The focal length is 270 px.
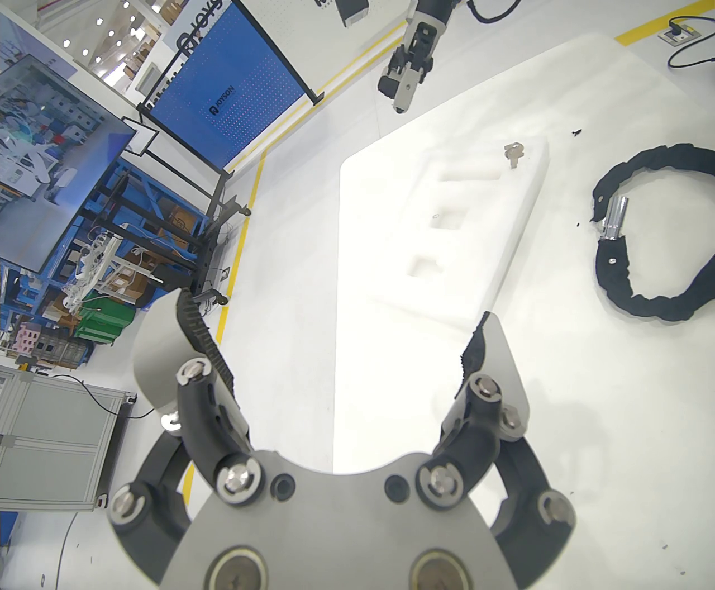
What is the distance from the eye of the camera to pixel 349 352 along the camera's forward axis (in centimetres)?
44.6

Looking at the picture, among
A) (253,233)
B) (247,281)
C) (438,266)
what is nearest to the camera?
(438,266)

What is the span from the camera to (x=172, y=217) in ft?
9.30

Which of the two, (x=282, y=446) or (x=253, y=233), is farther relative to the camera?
(x=253, y=233)

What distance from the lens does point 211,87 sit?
270.0cm

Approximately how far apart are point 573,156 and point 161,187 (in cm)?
346.7

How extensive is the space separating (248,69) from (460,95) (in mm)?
2996

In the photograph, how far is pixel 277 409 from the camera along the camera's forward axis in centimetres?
133.6

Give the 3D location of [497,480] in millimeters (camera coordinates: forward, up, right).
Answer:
(269, -189, 164)

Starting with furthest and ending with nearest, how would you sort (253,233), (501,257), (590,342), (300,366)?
(253,233)
(300,366)
(501,257)
(590,342)

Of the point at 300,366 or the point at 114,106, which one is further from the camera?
the point at 114,106

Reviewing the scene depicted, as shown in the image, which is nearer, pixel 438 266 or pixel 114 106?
pixel 438 266

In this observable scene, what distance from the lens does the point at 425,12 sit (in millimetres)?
299

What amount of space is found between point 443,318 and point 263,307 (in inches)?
62.56

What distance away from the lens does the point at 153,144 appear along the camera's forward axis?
295.2 cm

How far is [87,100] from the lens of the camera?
2081mm

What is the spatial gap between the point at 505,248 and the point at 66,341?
238.05 inches

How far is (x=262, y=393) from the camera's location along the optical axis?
145.2 centimetres

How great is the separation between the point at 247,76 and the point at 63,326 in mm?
4586

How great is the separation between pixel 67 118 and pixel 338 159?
7.546ft

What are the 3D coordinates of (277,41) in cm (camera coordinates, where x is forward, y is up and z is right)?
(241.0, 246.8, -61.2)

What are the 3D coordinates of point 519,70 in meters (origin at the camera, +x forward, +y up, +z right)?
(0.508, 0.470, 0.363)

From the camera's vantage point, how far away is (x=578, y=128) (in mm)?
387
